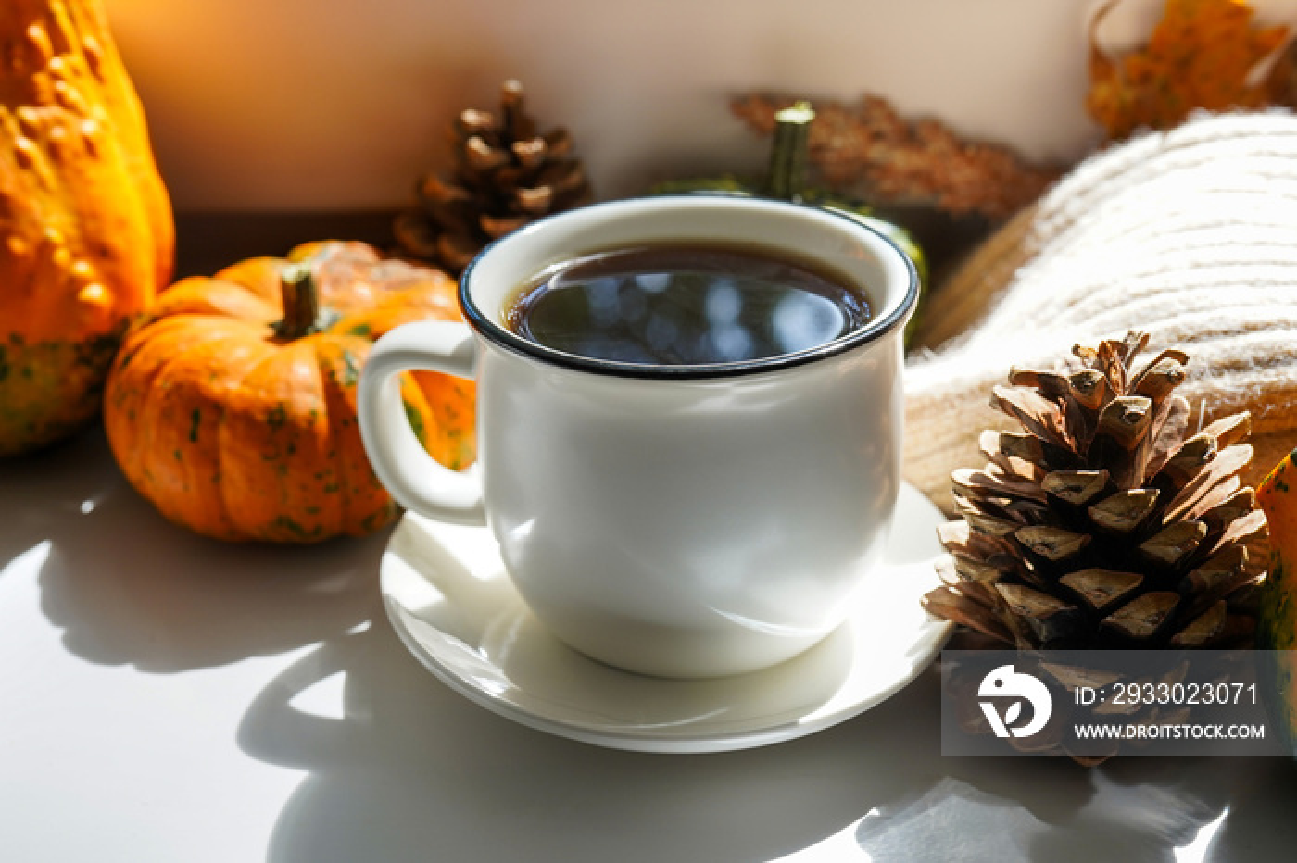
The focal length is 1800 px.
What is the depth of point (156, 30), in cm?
57.4
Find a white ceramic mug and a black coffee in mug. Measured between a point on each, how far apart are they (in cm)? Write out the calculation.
White ceramic mug: at (666, 450), depth ≈ 38.8 cm
Black coffee in mug: at (684, 306), depth ≈ 44.0 cm
Gap across the image ≈ 3.5 cm
Depth gap = 44.0 - 38.8 = 5.2 cm
Straight-line distance = √(gap across the image² + depth gap²) = √(3.5² + 5.2²) = 6.3 cm
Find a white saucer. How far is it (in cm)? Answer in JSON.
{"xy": [642, 708], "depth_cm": 41.7}
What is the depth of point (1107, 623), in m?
0.404
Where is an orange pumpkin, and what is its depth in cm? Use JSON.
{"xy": [275, 393], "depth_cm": 49.4}
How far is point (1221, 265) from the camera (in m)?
0.474
